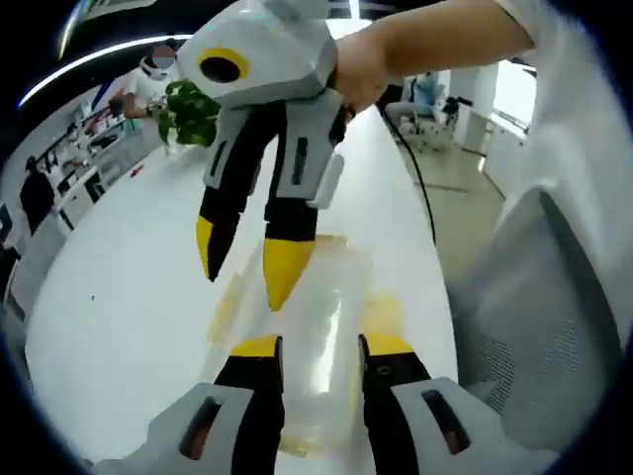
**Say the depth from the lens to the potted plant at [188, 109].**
I'd say 40.9 centimeters.

